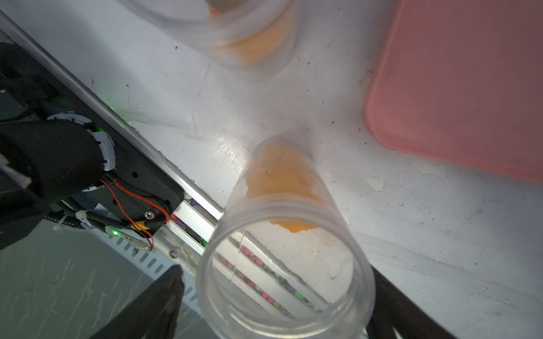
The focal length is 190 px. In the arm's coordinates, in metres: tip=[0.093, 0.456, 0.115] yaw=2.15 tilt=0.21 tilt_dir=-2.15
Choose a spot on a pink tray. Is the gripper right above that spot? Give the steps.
Pink tray: at (455, 102)
Spot straight below the gripper: (278, 191)
Offset right in the picture ≈ 0.142 m
Offset up in the picture ≈ 0.079 m
Picture right, in the arm's axes = (cos(yaw), sin(yaw)) = (cos(2.15), sin(2.15)) = (-0.547, 0.837)
Picture up, in the arm's axes = (-sin(yaw), cos(yaw)) = (-0.837, -0.547)
Move = offset right × picture right + offset up × picture up = 0.142 × (-0.547, 0.837) + 0.079 × (-0.837, -0.547) = (-0.144, 0.076) m
Goal = tip + move = (0.093, 0.456) + (-0.144, 0.076) = (-0.051, 0.532) m
Distance to move = √((-0.144)² + 0.076²) = 0.163 m
Lined up (within 0.02 m)? 0.163 ≥ 0.02, so no
